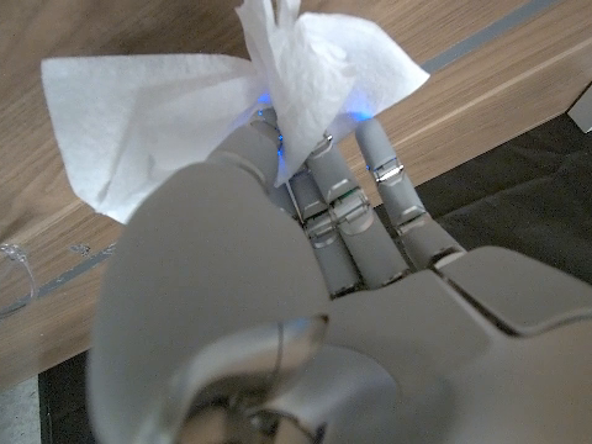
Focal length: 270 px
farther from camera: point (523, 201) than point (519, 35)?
yes

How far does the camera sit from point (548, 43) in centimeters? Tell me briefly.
28 centimeters or so.

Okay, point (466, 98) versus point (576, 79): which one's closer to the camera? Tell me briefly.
Point (466, 98) is in front.

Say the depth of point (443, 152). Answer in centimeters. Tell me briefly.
About 41 centimeters from the camera.

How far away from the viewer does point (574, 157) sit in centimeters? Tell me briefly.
It's about 40 centimeters away.

